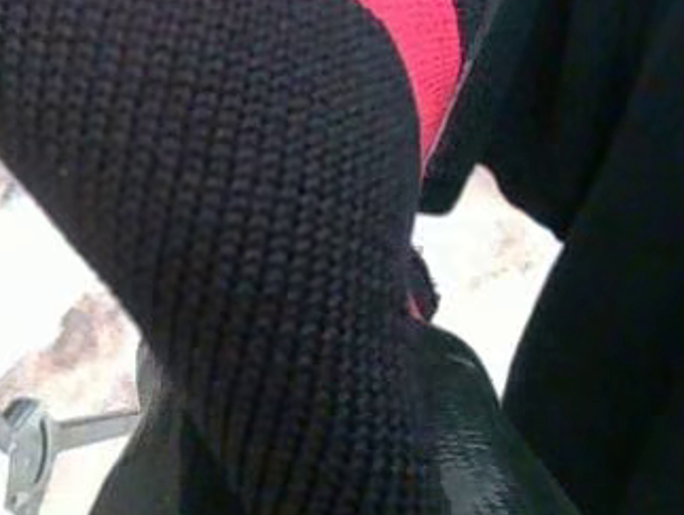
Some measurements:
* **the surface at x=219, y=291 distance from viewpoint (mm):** 53
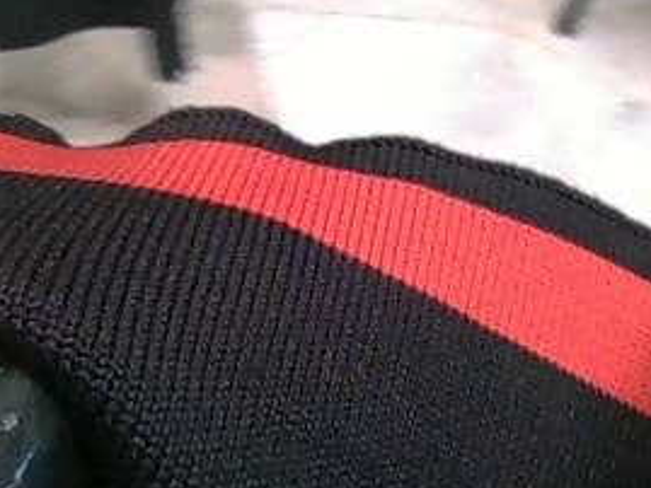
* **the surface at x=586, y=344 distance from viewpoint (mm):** 91
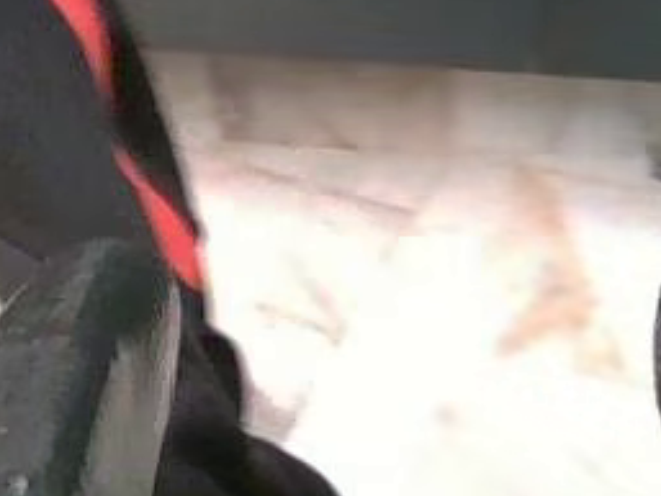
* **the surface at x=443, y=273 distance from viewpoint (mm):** 1071
